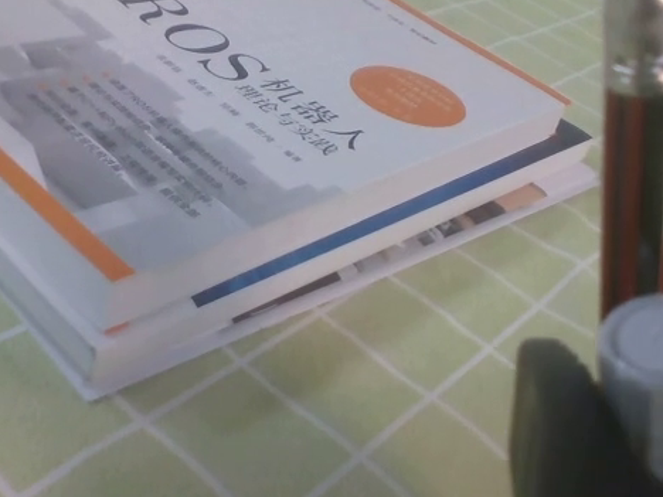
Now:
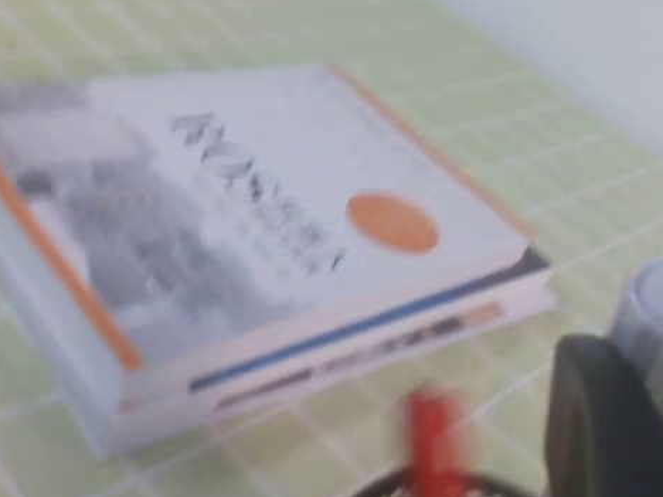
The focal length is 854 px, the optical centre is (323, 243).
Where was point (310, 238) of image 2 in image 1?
[316, 117]
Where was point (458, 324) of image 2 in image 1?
[496, 210]
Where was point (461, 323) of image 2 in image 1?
[499, 208]
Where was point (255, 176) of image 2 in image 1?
[234, 58]
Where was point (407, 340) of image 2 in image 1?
[443, 231]
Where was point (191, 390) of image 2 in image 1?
[199, 302]
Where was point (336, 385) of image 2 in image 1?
[371, 289]
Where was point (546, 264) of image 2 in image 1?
[582, 134]
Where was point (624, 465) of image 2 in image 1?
on the gripper
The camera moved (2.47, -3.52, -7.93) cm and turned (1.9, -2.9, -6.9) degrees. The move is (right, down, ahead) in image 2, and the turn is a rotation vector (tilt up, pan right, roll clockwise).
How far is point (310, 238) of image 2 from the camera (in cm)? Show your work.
Same point in image 1: (316, 117)
Lens distortion: small
With the camera's turn undone = (316, 117) rotated by (-1.9, 2.9, 6.9) degrees = (373, 148)
Shift in y = 148 - 238 = -90 px
Pixels from centre = 148 - 243 = -95 px
Depth = (focal length * move down - pixels from centre * move ahead) / shift = (854 * (-3.52) - (-95) * (-7.93)) / (-90) = (-3006.08 - 753.35) / (-90) = -3759.43 / (-90) = 41.8 cm
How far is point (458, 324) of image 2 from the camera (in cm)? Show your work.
Same point in image 1: (496, 210)
Lens distortion: small
With the camera's turn undone = (496, 210) rotated by (-1.9, 2.9, 6.9) degrees = (542, 262)
Shift in x = 542 - 458 = 84 px
Pixels from centre = 542 - 323 = 219 px
Depth = (focal length * move right - pixels from centre * move ahead) / shift = (854 * 2.47 - 219 * (-7.93)) / 84 = (2109.38 - (-1736.67)) / 84 = 3846.05 / 84 = 45.8 cm
